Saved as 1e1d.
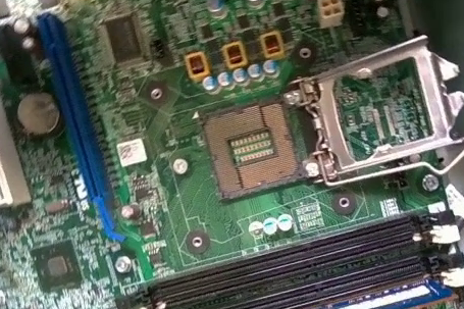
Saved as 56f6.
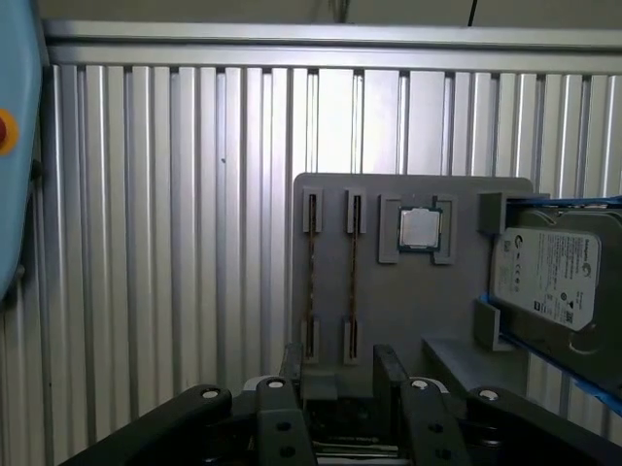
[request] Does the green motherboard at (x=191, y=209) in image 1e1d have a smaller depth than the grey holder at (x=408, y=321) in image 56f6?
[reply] Yes.
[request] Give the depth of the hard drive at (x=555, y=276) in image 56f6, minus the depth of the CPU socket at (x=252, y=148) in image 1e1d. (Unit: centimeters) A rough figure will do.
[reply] 5 cm.
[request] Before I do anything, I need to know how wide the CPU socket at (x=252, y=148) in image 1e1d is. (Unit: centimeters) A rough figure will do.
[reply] 4 cm.
